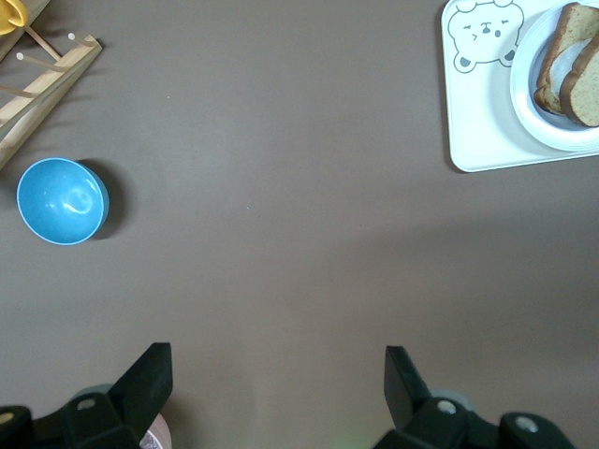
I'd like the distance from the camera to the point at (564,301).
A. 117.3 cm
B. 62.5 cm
B

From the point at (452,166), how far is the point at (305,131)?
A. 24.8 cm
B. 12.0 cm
A

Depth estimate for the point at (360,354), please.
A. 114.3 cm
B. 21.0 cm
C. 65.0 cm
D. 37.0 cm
C

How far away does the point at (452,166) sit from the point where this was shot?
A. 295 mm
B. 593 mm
B

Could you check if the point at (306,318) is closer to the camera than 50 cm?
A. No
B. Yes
A

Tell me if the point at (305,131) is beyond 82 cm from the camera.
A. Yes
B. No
B

